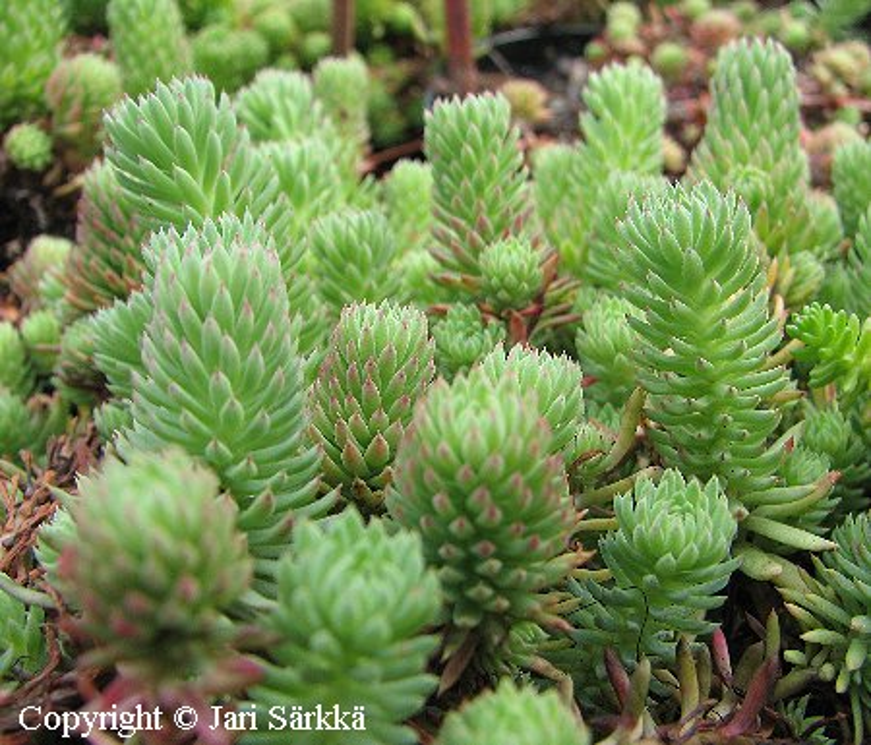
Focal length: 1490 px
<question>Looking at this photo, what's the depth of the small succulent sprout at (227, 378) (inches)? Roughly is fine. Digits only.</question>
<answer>8</answer>
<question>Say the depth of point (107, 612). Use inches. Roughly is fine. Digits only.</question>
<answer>7</answer>
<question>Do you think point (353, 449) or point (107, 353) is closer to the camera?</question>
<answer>point (353, 449)</answer>
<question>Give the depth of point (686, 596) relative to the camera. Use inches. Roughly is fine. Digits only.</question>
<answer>8</answer>
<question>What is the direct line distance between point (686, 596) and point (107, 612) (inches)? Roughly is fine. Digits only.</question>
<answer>3</answer>
